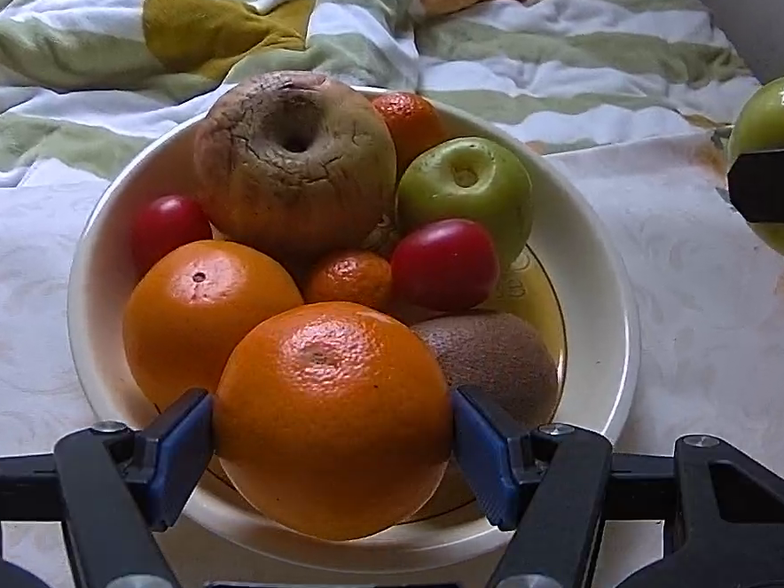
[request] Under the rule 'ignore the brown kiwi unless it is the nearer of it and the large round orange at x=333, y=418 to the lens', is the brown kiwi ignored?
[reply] Yes
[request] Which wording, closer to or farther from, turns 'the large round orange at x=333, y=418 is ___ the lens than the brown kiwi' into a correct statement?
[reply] Closer to
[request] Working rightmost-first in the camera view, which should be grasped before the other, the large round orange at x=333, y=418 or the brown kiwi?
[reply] The brown kiwi
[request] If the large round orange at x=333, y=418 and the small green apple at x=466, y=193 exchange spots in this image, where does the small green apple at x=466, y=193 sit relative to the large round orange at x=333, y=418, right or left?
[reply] Left
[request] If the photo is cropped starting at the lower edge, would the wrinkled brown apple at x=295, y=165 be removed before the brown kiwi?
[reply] No
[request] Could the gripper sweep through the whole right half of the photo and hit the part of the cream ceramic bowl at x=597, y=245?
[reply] Yes
